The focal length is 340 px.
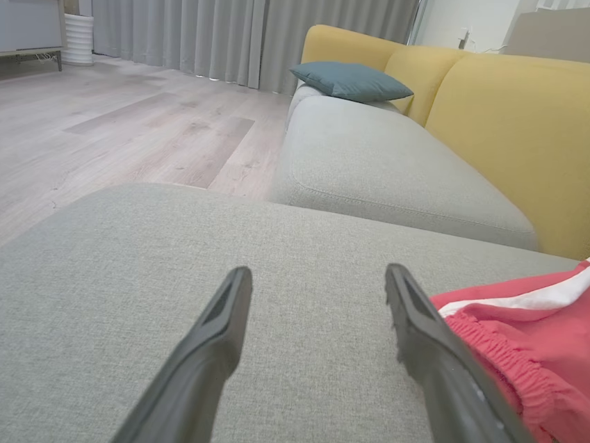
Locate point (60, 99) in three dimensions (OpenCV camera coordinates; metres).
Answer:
(-1.299, -0.673, 1.971)

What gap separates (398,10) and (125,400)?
153.87 inches

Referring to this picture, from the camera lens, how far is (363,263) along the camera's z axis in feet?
1.157

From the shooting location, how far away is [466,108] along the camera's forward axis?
1213 millimetres

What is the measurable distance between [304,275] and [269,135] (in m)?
1.905

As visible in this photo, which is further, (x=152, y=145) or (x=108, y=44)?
(x=108, y=44)

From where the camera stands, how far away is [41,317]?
240 mm

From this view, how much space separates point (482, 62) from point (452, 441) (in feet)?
4.834

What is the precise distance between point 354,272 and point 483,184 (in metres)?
0.645

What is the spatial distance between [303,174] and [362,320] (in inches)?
17.66

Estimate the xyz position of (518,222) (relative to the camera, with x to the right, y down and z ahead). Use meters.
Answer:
(0.473, 0.002, 0.686)

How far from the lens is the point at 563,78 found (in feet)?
2.594

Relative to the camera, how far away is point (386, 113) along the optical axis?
1440 mm

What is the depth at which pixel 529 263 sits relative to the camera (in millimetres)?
430

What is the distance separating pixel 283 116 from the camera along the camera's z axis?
267.0 centimetres

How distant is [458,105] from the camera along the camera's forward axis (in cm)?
128.8

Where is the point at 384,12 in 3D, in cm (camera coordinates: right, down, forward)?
(86.3, -199.9, 331.3)

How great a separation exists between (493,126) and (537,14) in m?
0.864

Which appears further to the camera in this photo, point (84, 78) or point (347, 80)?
point (84, 78)

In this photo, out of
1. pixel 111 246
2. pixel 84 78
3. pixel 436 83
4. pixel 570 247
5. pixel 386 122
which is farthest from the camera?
pixel 84 78

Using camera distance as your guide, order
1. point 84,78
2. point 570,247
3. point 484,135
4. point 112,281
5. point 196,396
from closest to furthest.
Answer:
point 196,396, point 112,281, point 570,247, point 484,135, point 84,78

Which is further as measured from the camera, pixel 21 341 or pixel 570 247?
pixel 570 247

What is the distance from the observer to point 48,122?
163.4cm
